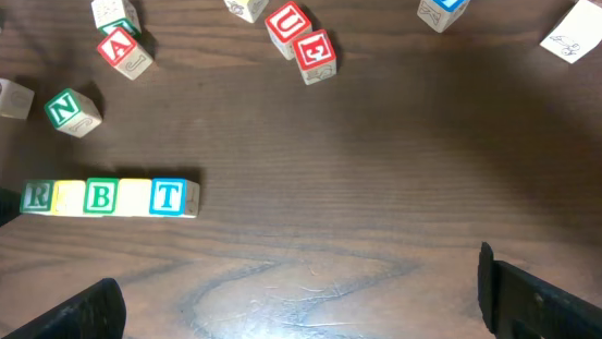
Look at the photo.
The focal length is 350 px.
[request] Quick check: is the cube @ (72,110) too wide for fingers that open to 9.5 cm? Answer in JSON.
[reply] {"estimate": false}
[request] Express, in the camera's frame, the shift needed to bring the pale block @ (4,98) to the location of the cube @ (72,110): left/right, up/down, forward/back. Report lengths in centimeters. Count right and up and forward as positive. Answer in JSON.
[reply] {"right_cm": 7.3, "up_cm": -1.4, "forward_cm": -1.4}
